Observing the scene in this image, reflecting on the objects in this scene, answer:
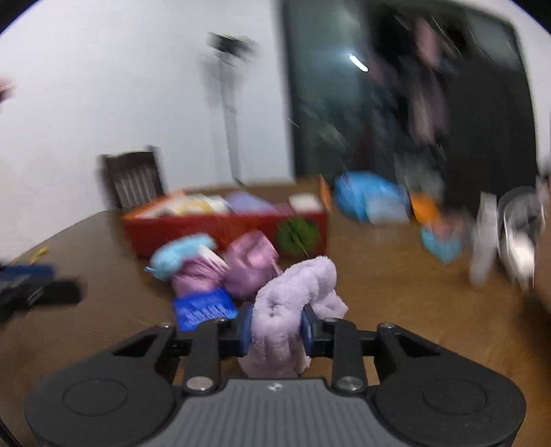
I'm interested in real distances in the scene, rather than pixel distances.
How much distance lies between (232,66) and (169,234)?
70.70 inches

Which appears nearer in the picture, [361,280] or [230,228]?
[361,280]

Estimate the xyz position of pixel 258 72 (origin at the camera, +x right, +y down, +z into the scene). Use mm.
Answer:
(-133, -1332, 1600)

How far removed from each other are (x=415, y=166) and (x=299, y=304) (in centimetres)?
359.8

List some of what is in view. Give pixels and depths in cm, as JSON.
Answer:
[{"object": "chair", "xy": [132, 178], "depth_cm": 101.8}, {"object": "red box", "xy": [223, 230], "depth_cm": 34.1}, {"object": "lilac towel", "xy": [296, 292], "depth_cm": 13.4}]

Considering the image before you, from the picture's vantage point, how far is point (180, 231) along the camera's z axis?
1.162 ft

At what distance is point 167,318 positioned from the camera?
24.7cm

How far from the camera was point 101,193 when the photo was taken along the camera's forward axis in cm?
89.3

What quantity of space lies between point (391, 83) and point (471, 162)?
2916 mm

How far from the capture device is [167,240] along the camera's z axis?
0.366m

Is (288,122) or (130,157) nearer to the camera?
(130,157)

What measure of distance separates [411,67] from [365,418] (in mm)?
3322

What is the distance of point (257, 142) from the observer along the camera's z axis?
1832 millimetres

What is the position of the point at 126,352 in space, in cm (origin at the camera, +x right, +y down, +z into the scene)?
(-5.0, 3.5, 7.0)

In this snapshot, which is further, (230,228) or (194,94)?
(194,94)

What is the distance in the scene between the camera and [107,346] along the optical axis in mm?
203

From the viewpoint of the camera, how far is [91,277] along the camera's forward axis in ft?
1.130

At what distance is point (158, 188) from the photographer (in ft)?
3.954
